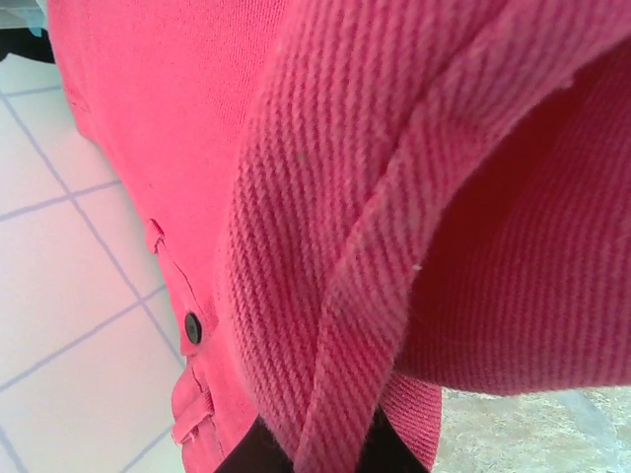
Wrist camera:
**Question:** Give me the depth of the spot at (107, 241).
[A] 10.7 in [B] 22.4 in
**Answer:** A

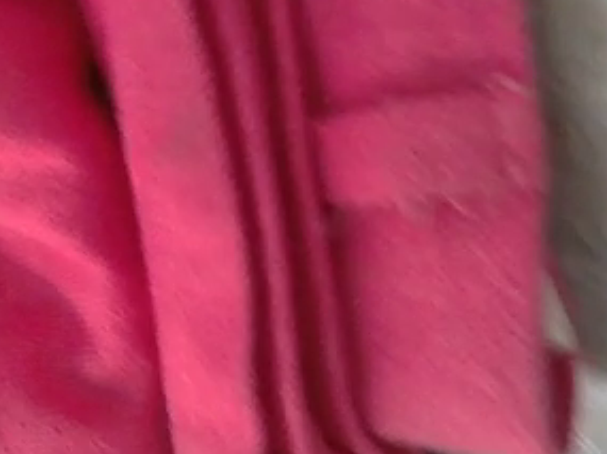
**Question:** Give me the depth of the spot at (71, 114).
[A] 1.2 in [B] 2.8 in [C] 1.8 in [D] 4.4 in
**Answer:** D

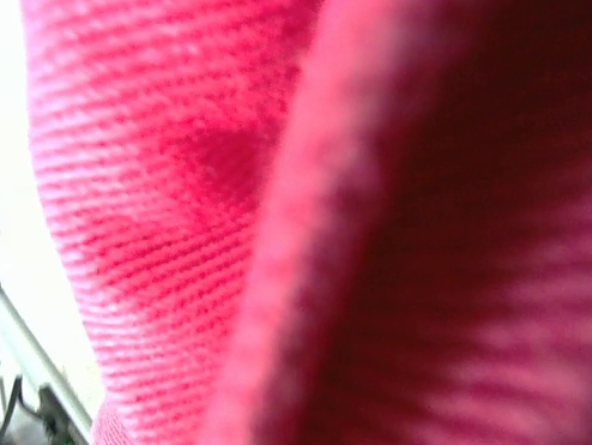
**Question:** Give me the depth of the spot at (2, 299).
[A] 26.1 in [B] 13.8 in
**Answer:** A

